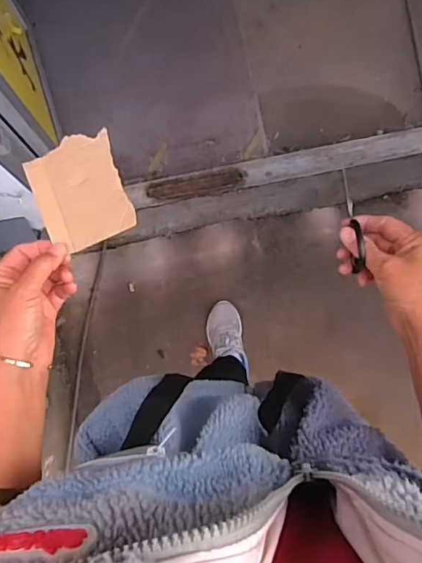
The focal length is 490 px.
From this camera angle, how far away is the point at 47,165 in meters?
0.47

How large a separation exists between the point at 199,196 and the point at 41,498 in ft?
4.31

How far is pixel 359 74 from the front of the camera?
1582 millimetres

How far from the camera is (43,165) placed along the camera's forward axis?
47.0 cm

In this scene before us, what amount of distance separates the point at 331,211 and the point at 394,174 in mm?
223

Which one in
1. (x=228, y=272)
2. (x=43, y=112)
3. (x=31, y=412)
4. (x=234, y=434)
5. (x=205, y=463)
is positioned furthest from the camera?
(x=228, y=272)

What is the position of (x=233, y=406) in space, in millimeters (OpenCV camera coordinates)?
(23, 130, 507)

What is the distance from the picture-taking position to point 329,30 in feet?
5.17

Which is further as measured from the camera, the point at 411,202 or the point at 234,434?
the point at 411,202

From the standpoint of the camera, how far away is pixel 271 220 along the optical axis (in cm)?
154.2

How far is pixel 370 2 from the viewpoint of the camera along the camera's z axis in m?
1.56

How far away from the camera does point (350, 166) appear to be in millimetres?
1532

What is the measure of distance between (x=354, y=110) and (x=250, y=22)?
0.44 metres

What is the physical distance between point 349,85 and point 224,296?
759 mm

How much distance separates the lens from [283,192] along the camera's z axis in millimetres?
1538

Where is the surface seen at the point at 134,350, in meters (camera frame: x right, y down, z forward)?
(-0.240, 0.216, 1.502)

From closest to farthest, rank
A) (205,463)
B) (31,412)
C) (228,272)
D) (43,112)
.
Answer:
1. (205,463)
2. (31,412)
3. (43,112)
4. (228,272)

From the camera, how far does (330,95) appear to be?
5.219 ft

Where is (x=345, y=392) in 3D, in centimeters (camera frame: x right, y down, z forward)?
(39.7, 33.2, 147.6)

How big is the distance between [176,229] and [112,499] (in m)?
1.29

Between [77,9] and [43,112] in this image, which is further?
[77,9]

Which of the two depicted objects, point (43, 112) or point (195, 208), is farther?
point (195, 208)

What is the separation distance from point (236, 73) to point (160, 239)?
0.58 meters
